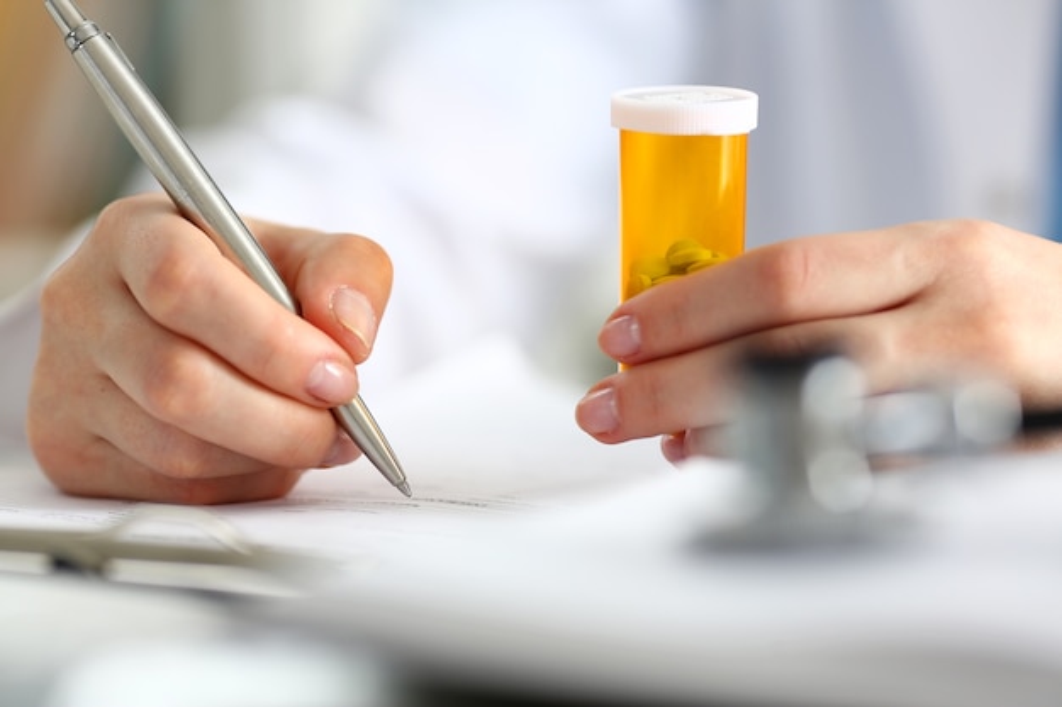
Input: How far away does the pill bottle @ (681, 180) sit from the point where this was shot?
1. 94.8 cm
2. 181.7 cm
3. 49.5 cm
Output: 3. 49.5 cm
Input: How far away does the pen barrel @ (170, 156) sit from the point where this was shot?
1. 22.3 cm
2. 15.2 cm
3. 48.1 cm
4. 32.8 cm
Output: 3. 48.1 cm
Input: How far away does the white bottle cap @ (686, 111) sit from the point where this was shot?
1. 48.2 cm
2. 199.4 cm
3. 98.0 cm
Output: 1. 48.2 cm
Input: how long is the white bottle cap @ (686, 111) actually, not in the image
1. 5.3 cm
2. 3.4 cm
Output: 2. 3.4 cm
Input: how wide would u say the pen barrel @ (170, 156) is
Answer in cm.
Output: 1.0 cm.
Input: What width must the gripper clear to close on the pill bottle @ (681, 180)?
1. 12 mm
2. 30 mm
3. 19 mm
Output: 2. 30 mm
